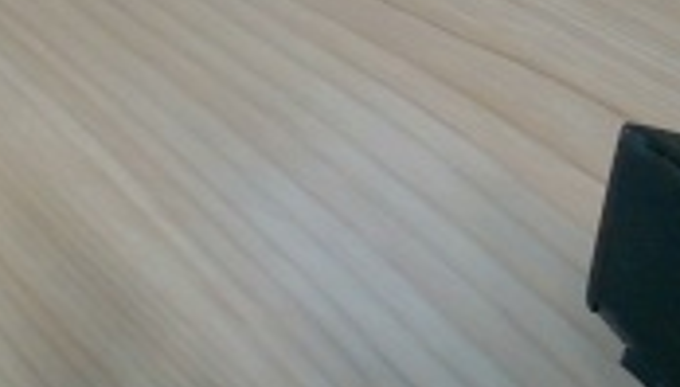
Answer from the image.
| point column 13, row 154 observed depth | 0.156 m |
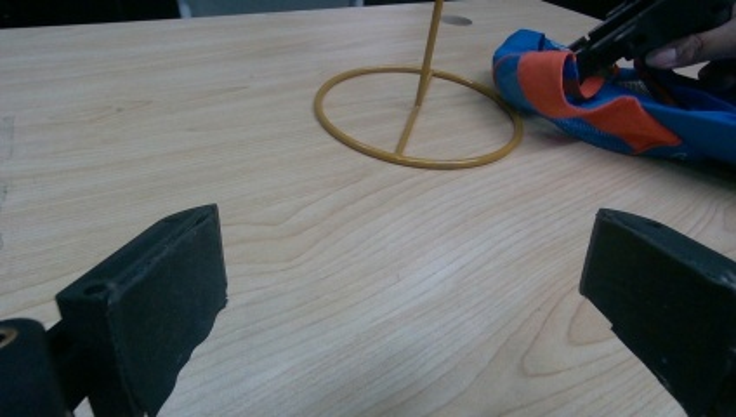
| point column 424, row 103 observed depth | 0.310 m |
